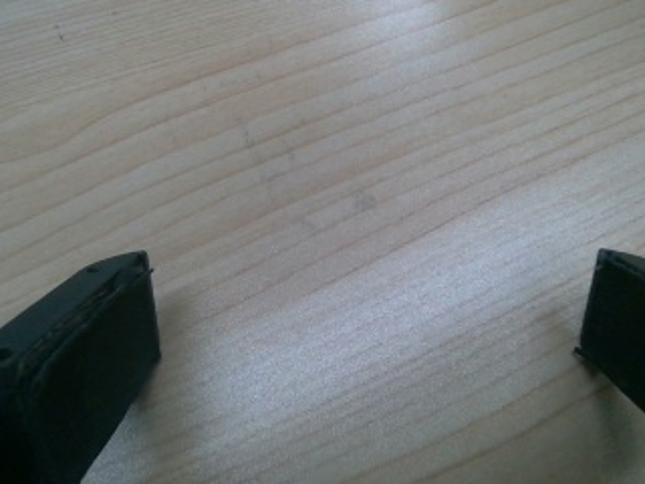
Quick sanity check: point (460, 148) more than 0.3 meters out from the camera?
no
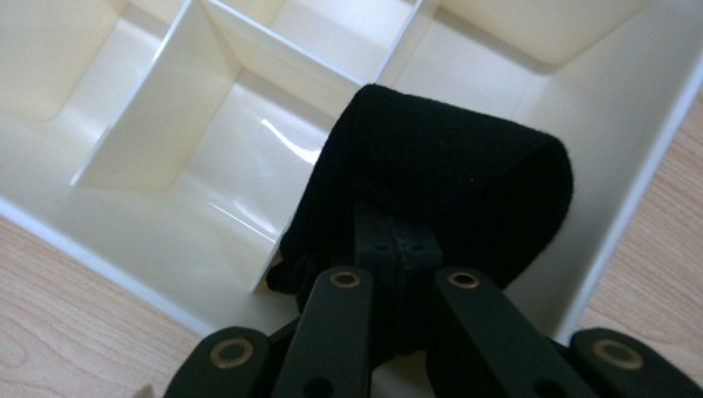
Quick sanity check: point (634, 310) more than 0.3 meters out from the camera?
no
